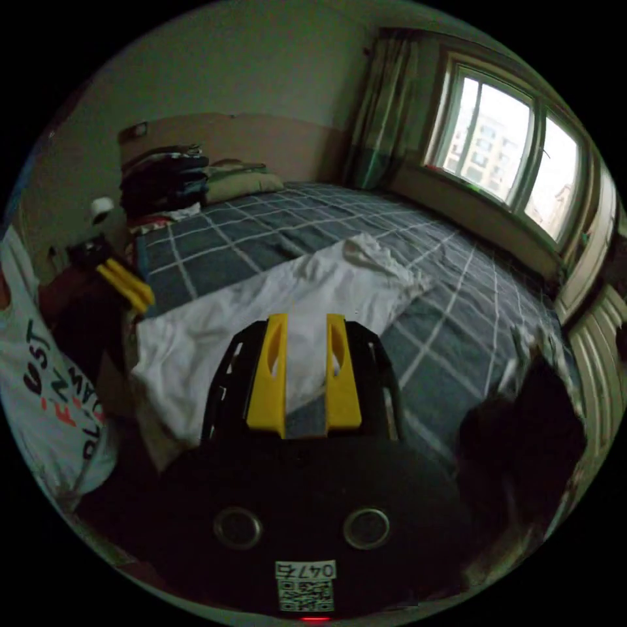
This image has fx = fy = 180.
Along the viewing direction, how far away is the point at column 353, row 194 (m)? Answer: approx. 1.290 metres
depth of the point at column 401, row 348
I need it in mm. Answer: approx. 351 millimetres
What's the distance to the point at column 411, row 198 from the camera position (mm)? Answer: approx. 1494 millimetres
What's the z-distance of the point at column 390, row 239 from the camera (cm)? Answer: approx. 72.1 centimetres
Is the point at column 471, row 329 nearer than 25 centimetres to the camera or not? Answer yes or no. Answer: no
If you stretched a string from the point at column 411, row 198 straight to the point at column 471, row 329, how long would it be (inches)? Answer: approx. 68.5 inches
